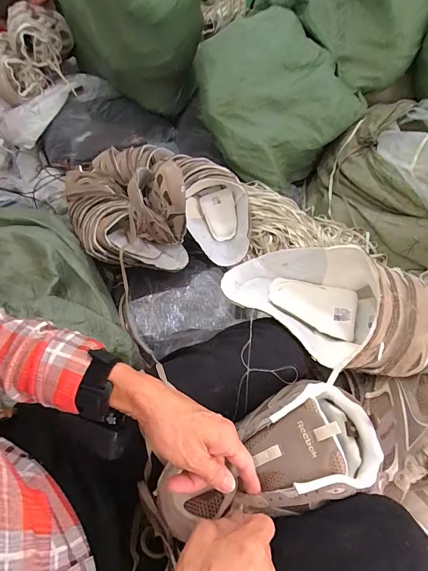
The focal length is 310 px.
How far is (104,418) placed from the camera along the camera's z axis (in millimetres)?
306

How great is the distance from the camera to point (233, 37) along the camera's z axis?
89.5 centimetres

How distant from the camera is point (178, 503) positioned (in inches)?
12.79

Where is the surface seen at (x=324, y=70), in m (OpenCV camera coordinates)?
(0.324, -0.627, 0.917)

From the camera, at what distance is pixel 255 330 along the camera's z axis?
408 mm

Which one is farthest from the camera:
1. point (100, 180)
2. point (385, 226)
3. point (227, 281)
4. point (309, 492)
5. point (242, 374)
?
point (385, 226)

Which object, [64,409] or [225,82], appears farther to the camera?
[225,82]

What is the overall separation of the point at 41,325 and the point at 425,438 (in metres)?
0.45

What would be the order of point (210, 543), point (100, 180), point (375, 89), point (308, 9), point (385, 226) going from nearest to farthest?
point (210, 543) → point (100, 180) → point (385, 226) → point (308, 9) → point (375, 89)

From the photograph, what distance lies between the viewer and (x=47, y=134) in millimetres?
1221

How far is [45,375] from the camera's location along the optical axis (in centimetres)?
28.4

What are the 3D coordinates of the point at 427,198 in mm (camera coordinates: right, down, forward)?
(561, -229, 825)

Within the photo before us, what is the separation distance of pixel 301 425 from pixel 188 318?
43.6 centimetres

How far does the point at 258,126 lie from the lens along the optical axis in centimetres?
94.3

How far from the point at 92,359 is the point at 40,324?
0.07m

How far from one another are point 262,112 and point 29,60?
2.654 ft

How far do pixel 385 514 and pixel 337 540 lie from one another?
0.05 meters

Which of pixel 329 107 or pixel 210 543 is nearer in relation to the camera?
pixel 210 543

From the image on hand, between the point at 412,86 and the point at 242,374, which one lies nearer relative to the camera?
the point at 242,374

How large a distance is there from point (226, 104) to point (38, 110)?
2.540ft

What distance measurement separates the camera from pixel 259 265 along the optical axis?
502 mm

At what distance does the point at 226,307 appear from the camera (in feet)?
2.50

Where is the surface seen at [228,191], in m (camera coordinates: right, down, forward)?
(0.038, -0.245, 0.819)
